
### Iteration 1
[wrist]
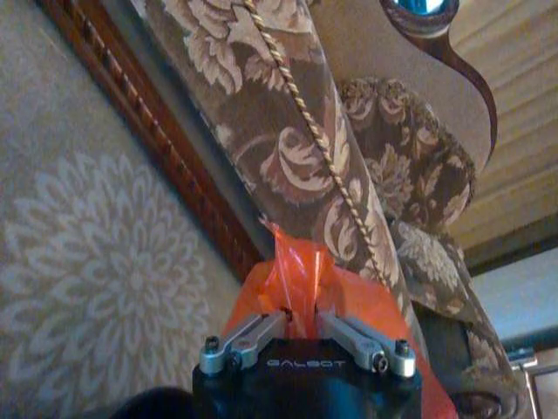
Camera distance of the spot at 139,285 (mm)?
609


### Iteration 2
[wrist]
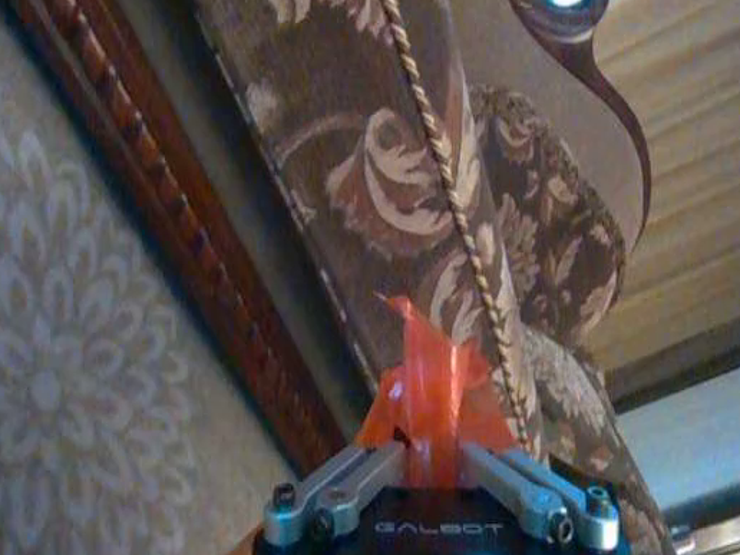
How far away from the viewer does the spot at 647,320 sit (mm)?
2668

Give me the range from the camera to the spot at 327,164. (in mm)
464

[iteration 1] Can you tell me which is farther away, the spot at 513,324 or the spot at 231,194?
spot at 513,324

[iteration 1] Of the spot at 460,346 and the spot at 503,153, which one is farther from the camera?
spot at 503,153

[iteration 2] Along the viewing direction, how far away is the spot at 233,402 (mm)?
793

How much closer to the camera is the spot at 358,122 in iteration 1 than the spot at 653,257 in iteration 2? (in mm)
1312

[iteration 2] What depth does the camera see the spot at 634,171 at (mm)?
1586

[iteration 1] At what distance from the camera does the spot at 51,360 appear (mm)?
440

